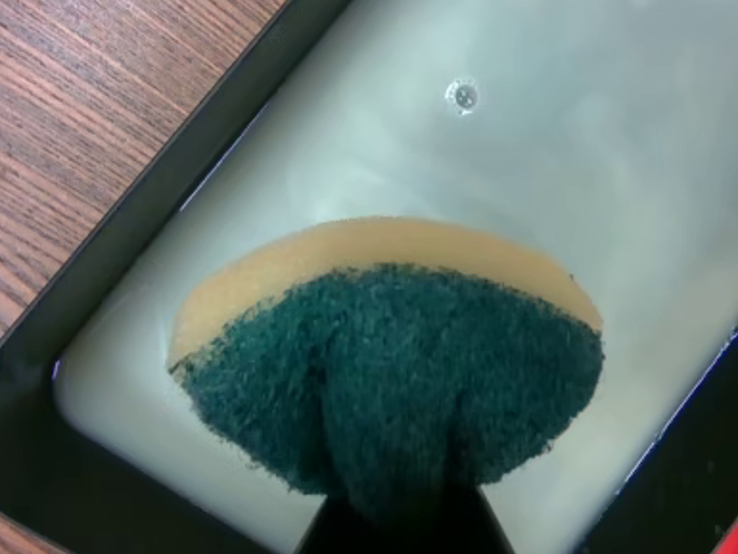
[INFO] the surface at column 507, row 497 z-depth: 20.6 centimeters
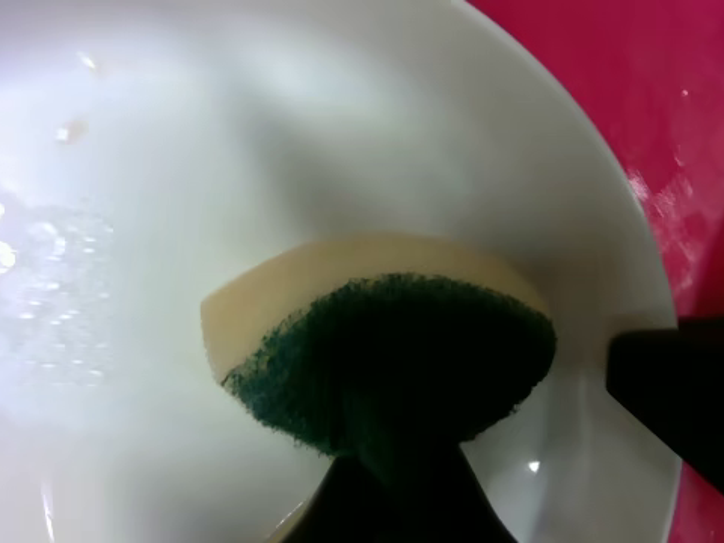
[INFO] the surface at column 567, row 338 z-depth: 10.9 centimeters
